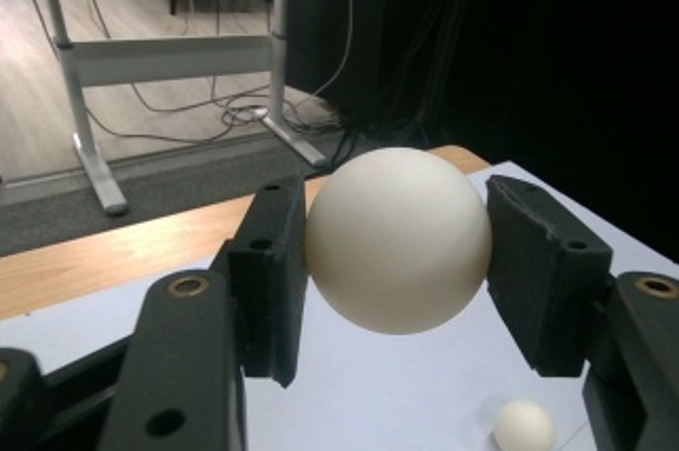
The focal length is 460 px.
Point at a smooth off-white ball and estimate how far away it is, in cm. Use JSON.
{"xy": [399, 226], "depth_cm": 10.1}
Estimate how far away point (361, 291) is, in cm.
10.4
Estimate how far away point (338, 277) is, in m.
0.105
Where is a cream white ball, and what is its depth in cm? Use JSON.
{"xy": [524, 422], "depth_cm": 29.5}
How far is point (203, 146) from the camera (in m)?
1.926
